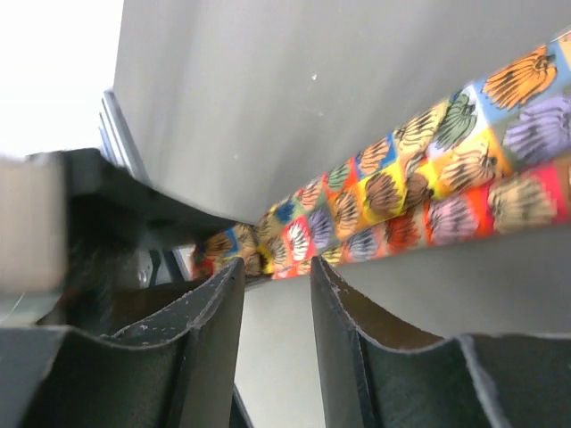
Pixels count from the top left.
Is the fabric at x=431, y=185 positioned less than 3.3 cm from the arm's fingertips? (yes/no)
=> No.
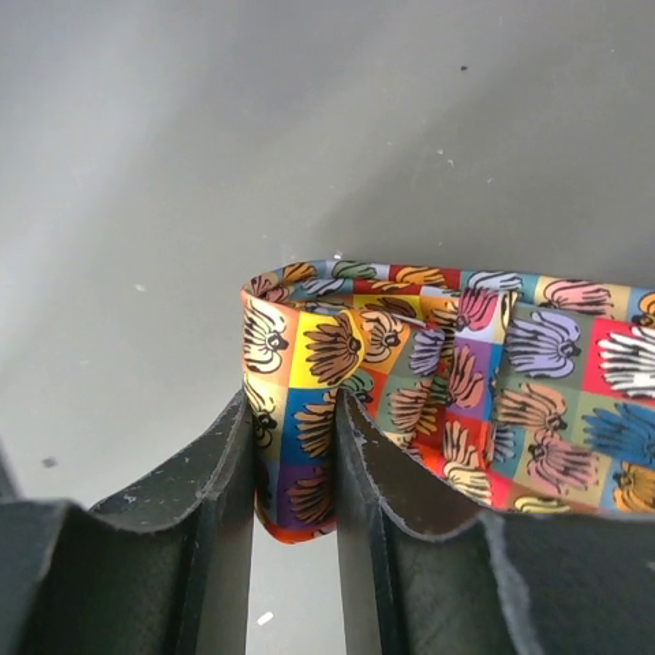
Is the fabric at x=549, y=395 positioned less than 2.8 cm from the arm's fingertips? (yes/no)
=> No.
